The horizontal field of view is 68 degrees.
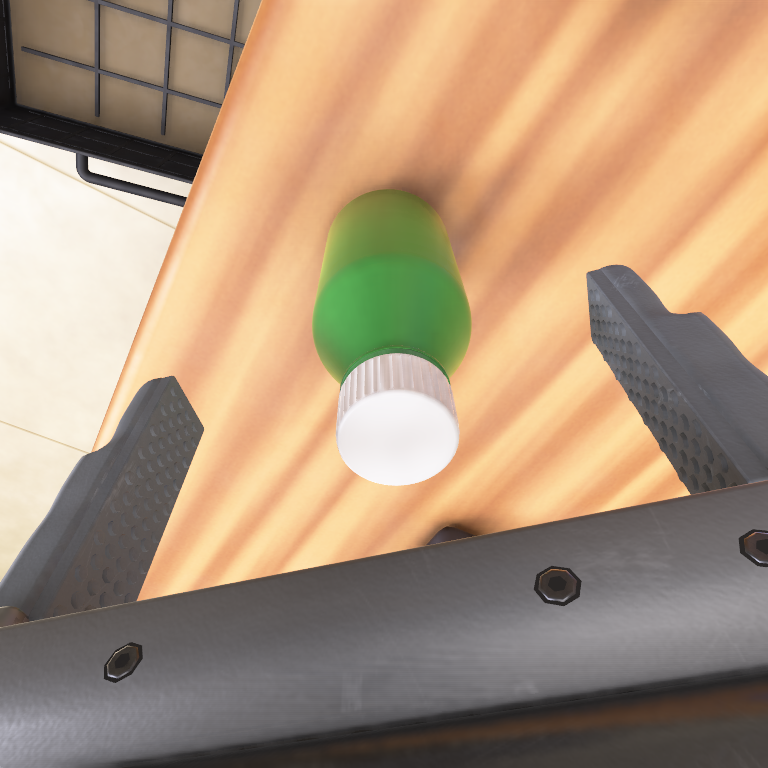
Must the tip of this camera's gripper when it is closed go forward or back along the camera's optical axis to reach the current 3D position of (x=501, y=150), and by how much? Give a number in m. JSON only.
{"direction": "forward", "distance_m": 0.053}

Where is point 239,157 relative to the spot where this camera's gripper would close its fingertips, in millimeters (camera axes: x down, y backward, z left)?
(-75, -53, 51)

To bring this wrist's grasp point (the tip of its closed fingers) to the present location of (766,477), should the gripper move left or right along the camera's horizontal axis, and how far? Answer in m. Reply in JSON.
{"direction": "right", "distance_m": 0.054}

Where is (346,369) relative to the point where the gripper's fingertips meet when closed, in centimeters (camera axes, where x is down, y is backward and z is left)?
(0.4, 0.5, 0.9)

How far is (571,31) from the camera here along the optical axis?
0.187m

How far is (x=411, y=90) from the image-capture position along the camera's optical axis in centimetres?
19.6

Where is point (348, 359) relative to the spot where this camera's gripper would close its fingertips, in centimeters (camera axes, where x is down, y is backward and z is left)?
(0.1, 0.6, 0.8)

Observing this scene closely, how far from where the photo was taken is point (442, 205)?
218 millimetres

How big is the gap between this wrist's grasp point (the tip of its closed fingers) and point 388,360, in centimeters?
2.3

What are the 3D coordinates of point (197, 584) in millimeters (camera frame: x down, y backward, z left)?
(120, -344, 112)

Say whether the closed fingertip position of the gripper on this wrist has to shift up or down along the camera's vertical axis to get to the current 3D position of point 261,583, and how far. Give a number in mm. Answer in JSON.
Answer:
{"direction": "down", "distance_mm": 32}

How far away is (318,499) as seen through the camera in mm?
305

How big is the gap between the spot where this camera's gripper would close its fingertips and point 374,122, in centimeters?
9.7

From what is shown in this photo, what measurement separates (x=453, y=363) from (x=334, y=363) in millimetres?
33

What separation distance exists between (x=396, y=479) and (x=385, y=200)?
108 mm

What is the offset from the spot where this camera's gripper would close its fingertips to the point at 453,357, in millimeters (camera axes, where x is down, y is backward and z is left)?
(0, -2, -20)

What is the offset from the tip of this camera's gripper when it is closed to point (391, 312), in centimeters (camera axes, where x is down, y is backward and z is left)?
(-1.1, 0.7, -0.3)

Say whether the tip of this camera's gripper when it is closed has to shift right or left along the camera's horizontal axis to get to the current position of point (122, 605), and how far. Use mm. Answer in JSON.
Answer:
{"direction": "left", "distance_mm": 33}

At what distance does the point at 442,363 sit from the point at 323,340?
35 mm

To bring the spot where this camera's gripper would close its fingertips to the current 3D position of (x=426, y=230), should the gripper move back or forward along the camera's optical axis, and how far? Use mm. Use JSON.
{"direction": "forward", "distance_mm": 28}
